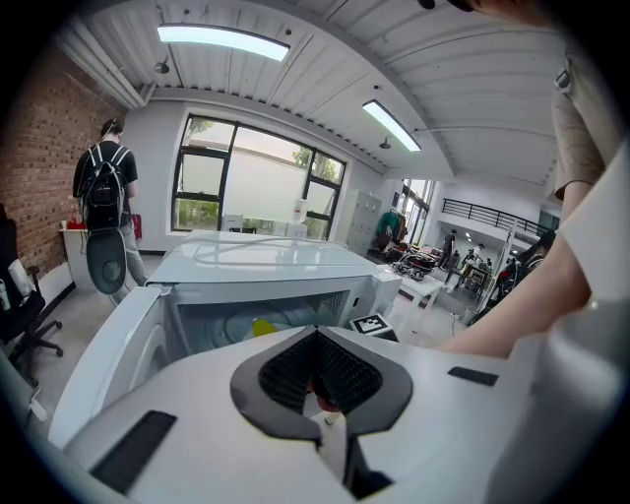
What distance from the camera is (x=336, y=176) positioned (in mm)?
3495

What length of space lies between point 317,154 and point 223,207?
235.7cm

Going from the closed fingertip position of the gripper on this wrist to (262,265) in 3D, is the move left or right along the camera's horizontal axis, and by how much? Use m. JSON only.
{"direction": "left", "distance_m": 0.090}

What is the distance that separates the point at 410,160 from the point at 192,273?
421.9cm

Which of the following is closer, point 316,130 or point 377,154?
point 316,130

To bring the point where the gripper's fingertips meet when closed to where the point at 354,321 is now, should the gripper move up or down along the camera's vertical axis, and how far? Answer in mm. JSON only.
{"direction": "down", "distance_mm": 74}

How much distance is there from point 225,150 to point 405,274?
3.50m

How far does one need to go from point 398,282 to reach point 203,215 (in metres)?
3.28

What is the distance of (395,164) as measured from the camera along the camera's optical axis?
10.870ft

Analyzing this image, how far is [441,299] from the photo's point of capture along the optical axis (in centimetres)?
281.2

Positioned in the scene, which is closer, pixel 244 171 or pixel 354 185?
pixel 244 171

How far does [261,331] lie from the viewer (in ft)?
1.00

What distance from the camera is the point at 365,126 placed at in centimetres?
212.3

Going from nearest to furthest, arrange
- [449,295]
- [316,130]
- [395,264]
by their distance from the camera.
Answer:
[395,264]
[316,130]
[449,295]

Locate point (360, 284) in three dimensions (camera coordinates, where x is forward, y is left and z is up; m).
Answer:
(0.294, -0.094, -0.063)

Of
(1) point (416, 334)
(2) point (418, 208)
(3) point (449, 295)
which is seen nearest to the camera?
(1) point (416, 334)

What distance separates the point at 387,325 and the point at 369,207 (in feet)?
12.02

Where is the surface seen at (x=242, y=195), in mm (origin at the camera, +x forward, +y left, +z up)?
(2684, 1436, 1179)

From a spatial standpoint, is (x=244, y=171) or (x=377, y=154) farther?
(x=377, y=154)

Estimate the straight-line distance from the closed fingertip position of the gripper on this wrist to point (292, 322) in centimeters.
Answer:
34.0

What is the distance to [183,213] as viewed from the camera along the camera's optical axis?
88.54 inches

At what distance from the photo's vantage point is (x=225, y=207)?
2603mm

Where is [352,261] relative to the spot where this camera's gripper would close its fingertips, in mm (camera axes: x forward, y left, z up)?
(255, -87, 36)

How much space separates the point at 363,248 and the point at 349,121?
2.92m

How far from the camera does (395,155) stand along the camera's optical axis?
9.268ft

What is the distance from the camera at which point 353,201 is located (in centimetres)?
323.6

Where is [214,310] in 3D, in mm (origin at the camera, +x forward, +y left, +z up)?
(337, 266, -149)
